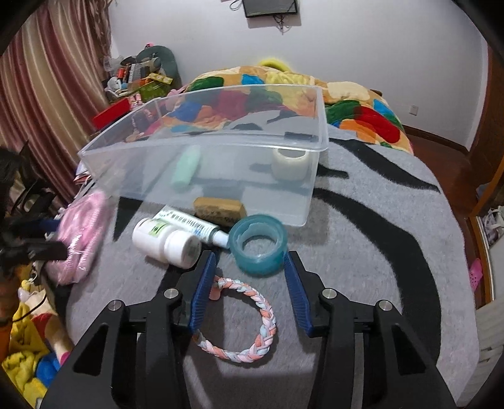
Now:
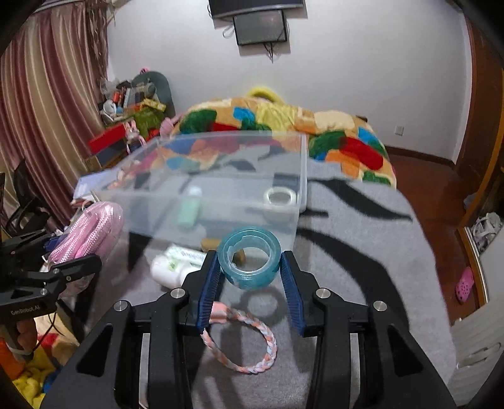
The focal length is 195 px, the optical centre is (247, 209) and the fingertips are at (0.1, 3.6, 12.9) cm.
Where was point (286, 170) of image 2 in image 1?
[298, 130]
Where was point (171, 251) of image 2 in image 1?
[159, 214]
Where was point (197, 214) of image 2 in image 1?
[195, 170]
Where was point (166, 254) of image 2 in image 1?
[153, 217]
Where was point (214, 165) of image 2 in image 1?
[220, 129]
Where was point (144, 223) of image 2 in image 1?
[137, 186]
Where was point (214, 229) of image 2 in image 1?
[213, 187]
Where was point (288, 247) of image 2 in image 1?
[302, 211]
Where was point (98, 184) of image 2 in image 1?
[92, 144]
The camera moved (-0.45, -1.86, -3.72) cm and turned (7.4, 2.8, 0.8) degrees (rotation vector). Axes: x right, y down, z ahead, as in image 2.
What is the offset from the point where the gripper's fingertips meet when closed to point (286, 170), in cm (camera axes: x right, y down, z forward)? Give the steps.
Match in image 1: (298, 130)
Lens distortion: too large to triangulate
Depth by eye ~ 29.0 cm
Right of the camera ~ 6.0 cm
Down from the camera ~ -6.0 cm
From the fingertips = (right, down, depth) - fingertips = (6.0, -6.0, 29.0) - (0.1, 3.6, 12.9) = (5.9, -9.6, 16.1) cm
Between the fingers? no
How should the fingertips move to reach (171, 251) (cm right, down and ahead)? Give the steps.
Match in image 1: (159, 214)
Lens distortion: small
Without the rotation = (159, 214) rotated by (-7.4, -2.8, -0.8) degrees = (146, 241)
Parallax in x = 146 - 171 = -25 px
Pixels from centre = 146 - 247 = -101 px
Depth = (focal length * move right - pixels from centre * move ahead) / parallax = (195 * (-0.45) - (-101) * (-3.72)) / (-25) = (-87.75 - 375.72) / (-25) = -463.47 / (-25) = 18.5 cm
Right of the camera ~ -7.8 cm
Down from the camera ~ 4.4 cm
From the fingertips = (right, down, depth) - fingertips = (-7.8, 4.4, 18.5) - (0.1, 3.6, 12.9) = (-7.9, 0.8, 5.6) cm
Between the fingers? no
